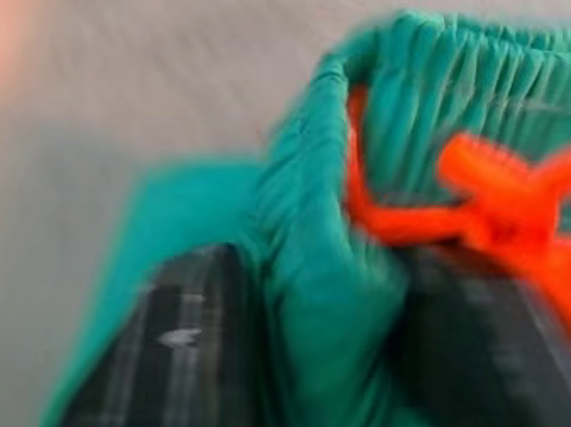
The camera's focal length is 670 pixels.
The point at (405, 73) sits 4.0 inches from the camera.
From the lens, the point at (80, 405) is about 2.5 inches away.
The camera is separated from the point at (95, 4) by 6.7 inches.
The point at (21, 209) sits 5.8 inches from the camera.
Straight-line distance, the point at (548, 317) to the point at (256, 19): 4.8 inches.
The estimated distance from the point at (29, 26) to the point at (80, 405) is 5.2 inches.
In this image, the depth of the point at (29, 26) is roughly 6.6 inches.
